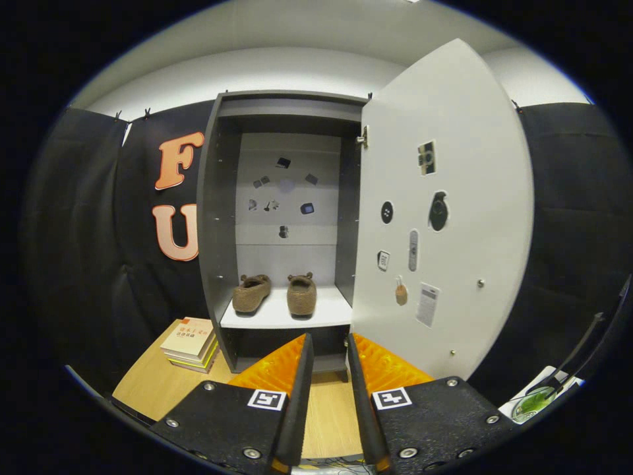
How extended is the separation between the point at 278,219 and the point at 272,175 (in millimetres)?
170

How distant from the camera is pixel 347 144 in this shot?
604 millimetres

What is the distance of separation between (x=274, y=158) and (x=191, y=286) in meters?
0.758

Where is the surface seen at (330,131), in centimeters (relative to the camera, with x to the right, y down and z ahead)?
(3.7, -37.1, 58.7)

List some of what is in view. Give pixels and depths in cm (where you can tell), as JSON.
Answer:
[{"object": "cabinet", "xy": [217, 218], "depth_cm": 47.1}, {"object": "wooden table", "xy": [157, 389]}, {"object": "door", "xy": [441, 211]}, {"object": "pale shelf", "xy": [322, 315], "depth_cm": 49.6}]

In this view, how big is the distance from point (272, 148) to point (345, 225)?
15.10 inches

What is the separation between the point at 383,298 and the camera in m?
0.338

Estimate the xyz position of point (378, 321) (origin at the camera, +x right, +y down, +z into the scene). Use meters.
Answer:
(0.110, 0.171, 0.346)

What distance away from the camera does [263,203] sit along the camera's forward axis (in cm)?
68.1

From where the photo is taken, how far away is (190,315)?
0.907 meters

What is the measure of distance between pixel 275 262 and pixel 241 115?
51.5 centimetres

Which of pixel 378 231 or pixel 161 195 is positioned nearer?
pixel 378 231

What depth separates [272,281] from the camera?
716mm

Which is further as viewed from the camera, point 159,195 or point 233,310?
point 159,195

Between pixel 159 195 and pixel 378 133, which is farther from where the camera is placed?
pixel 159 195

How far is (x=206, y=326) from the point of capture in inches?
25.86

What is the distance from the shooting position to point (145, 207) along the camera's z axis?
0.791 meters

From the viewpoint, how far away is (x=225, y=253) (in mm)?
544
